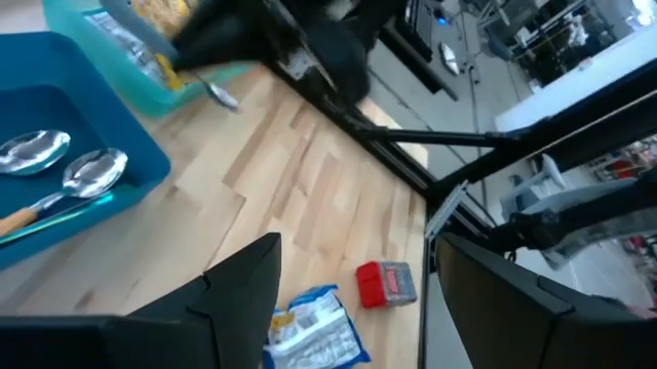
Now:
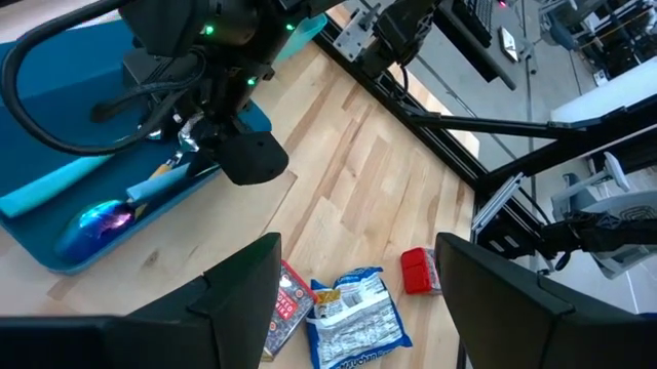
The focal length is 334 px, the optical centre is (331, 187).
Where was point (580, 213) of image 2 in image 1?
[524, 212]
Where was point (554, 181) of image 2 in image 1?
[502, 183]
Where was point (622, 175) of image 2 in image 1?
[558, 175]
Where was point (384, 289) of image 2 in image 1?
[340, 307]
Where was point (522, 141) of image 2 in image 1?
[469, 148]
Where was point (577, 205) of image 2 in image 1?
[523, 204]
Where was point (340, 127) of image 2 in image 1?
[289, 145]
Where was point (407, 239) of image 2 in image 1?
[361, 253]
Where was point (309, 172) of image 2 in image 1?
[258, 194]
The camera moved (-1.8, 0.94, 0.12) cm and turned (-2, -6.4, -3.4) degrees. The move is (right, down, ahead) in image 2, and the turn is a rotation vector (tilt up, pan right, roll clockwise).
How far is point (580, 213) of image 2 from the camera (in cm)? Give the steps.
In image 1: (524, 212)
Lens distortion: small
With the camera's turn undone = (524, 212) rotated by (2, 6.4, 3.4) degrees = (575, 215)
Shift in x = 575 − 580 = -5 px, too small to triangulate
Depth ≈ 75.1 cm
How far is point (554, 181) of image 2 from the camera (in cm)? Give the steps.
In image 1: (502, 183)
Lens distortion: small
With the camera's turn undone = (502, 183) rotated by (2, 6.4, 3.4) degrees = (553, 183)
Shift in y = 183 − 181 = 2 px, too small to triangulate
Depth ≈ 316.4 cm
